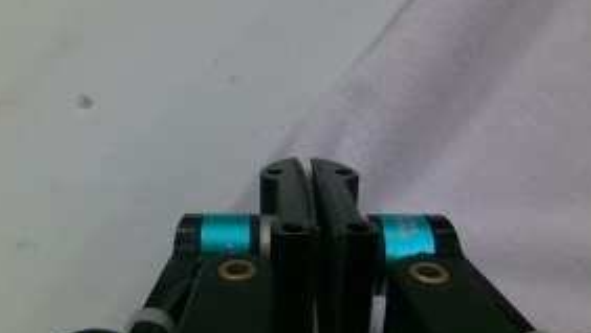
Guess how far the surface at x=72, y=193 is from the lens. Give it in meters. Around 0.16 meters.
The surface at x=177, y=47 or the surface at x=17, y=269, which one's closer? The surface at x=17, y=269.
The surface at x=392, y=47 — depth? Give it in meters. Around 0.19 meters.
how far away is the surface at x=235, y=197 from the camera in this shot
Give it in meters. Around 0.16 meters.
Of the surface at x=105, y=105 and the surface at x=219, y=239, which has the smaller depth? The surface at x=219, y=239.
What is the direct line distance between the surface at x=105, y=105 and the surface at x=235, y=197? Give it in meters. Around 0.06 meters.
